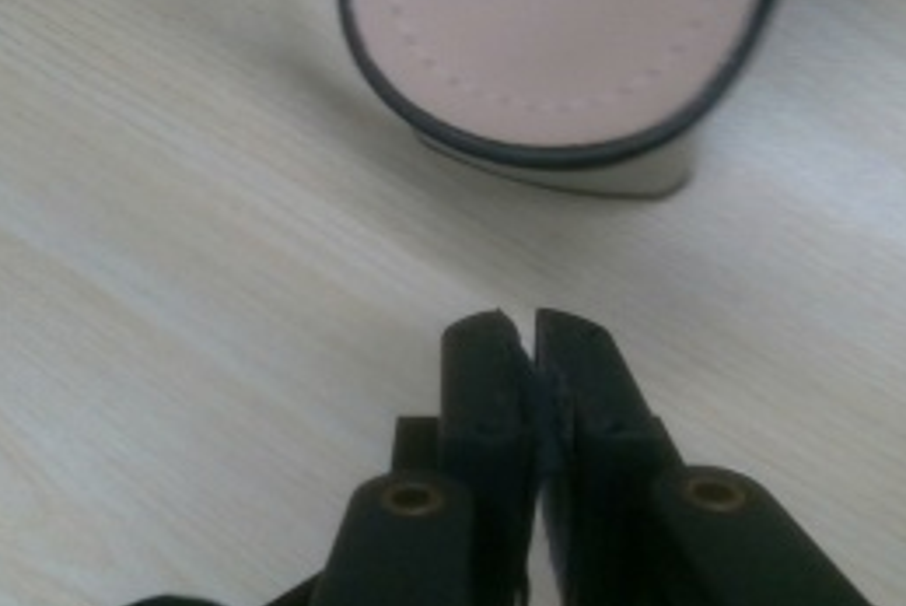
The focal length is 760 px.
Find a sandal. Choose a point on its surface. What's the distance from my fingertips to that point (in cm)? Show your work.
Where the fingertips would meet: pixel (510, 366), depth ≈ 11.2 cm
Sandal: pixel (568, 22), depth ≈ 13.5 cm
Ahead = object depth - fingertip depth = 13.5 - 11.2 = 2.3 cm
Right of the fingertips ≈ 1.2 cm
Down from the fingertips ≈ -6.0 cm
Total distance = sqrt(ahead^2 + right^2 + down^2) = sqrt(2.3^2 + 1.2^2 + (-6.0)^2) = 6.5 cm
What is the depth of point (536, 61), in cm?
13.5
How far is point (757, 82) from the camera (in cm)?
13.2
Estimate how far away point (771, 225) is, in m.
0.133
